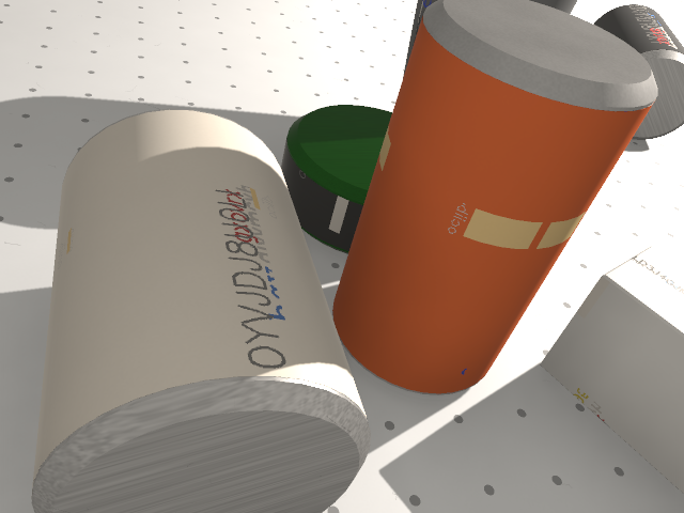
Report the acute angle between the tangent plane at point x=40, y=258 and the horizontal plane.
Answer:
0°
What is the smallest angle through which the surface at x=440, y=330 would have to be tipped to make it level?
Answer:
90°
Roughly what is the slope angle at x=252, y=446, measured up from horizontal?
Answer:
90°
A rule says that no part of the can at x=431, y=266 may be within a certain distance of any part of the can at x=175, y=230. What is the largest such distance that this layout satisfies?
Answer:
2 centimeters
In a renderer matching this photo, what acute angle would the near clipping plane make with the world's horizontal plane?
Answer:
51°
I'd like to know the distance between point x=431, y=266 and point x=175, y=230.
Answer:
7 centimeters
